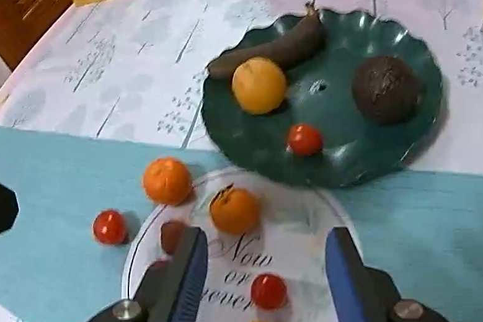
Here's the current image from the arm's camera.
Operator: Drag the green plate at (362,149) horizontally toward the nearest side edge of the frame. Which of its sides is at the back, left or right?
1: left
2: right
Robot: 1: left
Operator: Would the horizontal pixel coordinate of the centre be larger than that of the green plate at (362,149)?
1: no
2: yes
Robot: 1: no
